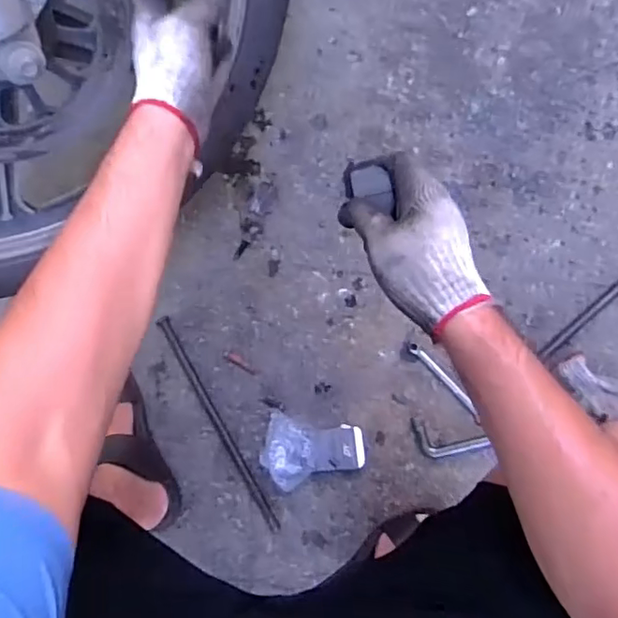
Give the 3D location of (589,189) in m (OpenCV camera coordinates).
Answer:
(0.362, -0.154, 0.719)

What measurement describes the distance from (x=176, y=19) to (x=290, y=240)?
398mm

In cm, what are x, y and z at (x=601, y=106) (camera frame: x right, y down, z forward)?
(37.5, -25.9, 71.2)

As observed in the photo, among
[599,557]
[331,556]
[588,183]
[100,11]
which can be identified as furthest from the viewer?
[331,556]

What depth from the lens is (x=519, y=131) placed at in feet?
2.374

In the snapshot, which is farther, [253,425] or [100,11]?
[253,425]

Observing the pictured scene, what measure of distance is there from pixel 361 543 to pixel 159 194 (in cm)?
59.8

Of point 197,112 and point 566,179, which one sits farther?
point 566,179

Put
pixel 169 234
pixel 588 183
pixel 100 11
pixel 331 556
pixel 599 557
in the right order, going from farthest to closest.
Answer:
1. pixel 331 556
2. pixel 588 183
3. pixel 100 11
4. pixel 169 234
5. pixel 599 557

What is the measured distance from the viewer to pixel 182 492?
0.822 metres

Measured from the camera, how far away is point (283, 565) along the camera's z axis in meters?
0.809

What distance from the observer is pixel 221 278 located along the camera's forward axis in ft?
2.595

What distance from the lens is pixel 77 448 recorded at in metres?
0.313

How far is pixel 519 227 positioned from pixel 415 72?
24.7 centimetres

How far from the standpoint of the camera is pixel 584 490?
337 millimetres

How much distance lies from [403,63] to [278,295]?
35.3 cm

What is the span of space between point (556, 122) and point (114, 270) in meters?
0.615

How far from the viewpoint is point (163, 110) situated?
0.400 meters

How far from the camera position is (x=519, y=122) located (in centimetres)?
72.5

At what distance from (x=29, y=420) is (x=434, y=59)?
0.663 metres

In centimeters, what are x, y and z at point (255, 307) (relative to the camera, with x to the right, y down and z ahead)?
(-7.6, -0.2, 78.7)

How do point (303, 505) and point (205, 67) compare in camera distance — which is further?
point (303, 505)

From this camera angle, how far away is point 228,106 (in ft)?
2.063
